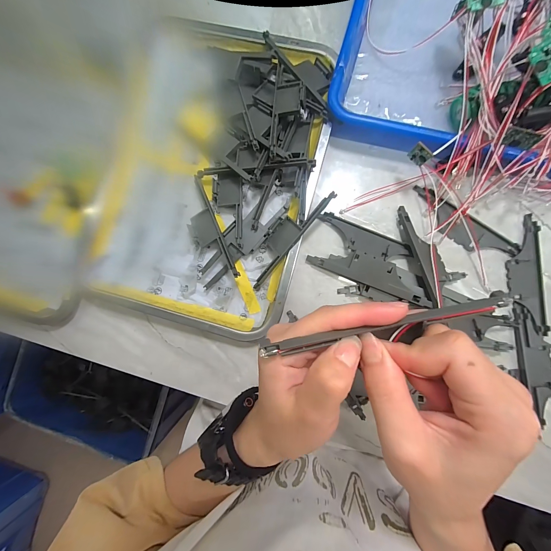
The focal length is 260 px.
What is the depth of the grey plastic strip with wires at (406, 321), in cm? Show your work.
Endpoints: (259, 354), (513, 298)
Physical size ≈ 14.1 cm
Size in the image = √((513 - 259)² + (354 - 298)²) = 260 px
Depth = focal length · physical size / size in the image = 260 · 14.1 / 260 = 14.1 cm
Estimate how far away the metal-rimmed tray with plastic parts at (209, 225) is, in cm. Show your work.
Endpoints: (268, 32), (192, 327)
Physical size ≈ 36.7 cm
Size in the image = √((268 - 192)² + (327 - 32)²) = 305 px
Depth = focal length · physical size / size in the image = 260 · 36.7 / 305 = 31.3 cm
